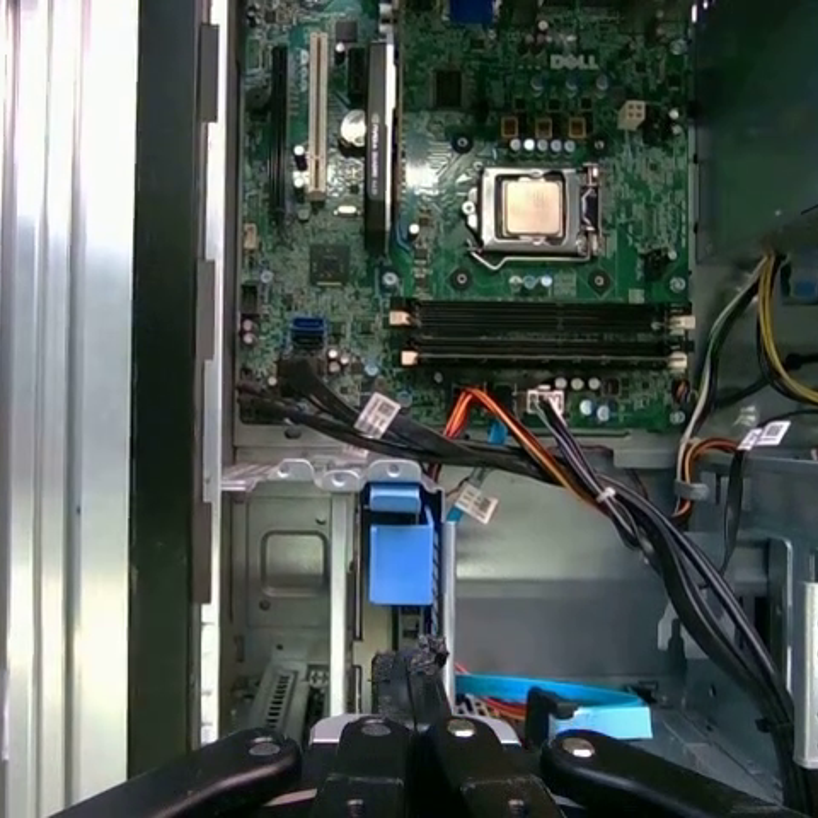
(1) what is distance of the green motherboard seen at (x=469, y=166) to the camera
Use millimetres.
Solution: 364
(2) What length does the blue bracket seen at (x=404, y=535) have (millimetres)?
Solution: 39
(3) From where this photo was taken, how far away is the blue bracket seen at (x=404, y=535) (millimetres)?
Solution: 222
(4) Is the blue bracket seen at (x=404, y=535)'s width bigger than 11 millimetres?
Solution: Yes.
